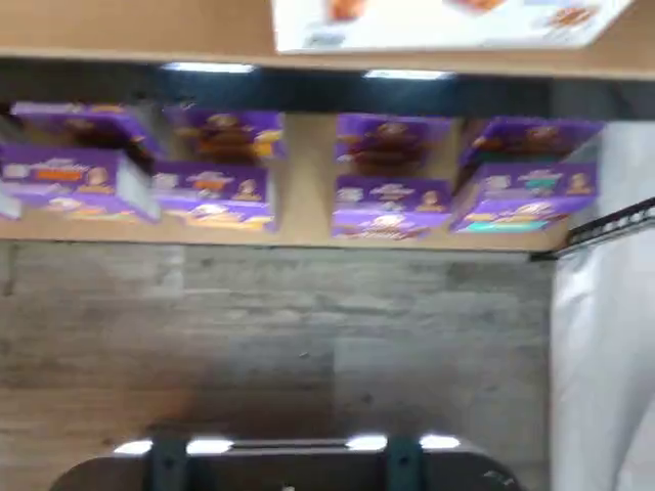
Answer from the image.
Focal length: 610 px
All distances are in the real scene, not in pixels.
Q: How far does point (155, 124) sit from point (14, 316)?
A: 40.0 centimetres
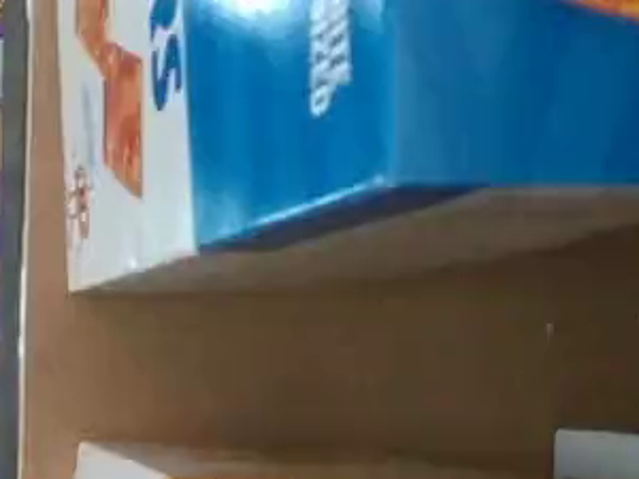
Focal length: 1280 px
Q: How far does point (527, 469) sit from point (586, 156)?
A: 24.6 centimetres
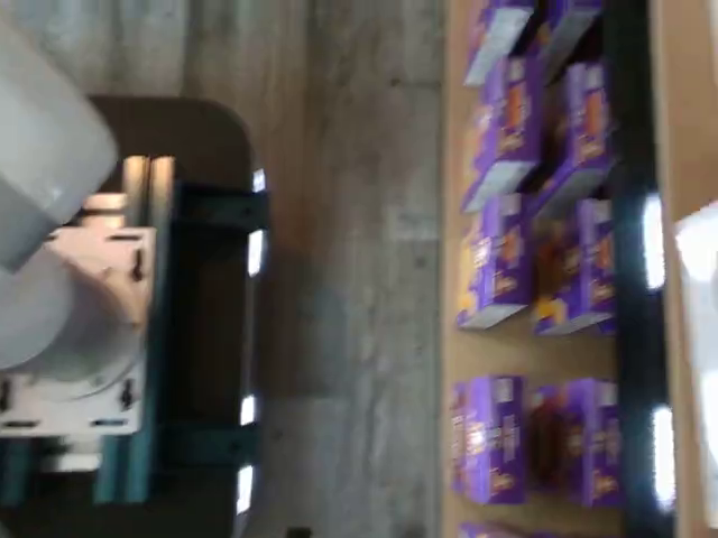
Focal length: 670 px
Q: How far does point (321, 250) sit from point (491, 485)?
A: 47.5 centimetres
